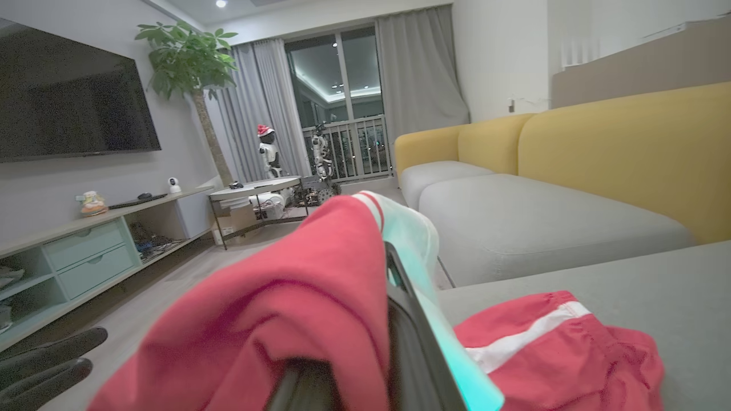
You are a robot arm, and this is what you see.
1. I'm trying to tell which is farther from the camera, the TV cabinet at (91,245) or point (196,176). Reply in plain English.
Comparing the TV cabinet at (91,245) with point (196,176), the object at greater depth is point (196,176).
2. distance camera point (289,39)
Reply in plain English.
Point (289,39) has a depth from the camera of 3.66 metres.
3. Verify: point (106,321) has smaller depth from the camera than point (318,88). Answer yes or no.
yes
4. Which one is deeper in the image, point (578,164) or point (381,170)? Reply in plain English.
Between point (381,170) and point (578,164), the object deeper in the scene is point (381,170).
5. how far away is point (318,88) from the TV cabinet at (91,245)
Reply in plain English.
Straight-line distance, the TV cabinet at (91,245) to point (318,88): 3.18 metres.
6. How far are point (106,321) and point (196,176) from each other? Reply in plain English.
From point (106,321) to point (196,176) it is 1.66 metres.
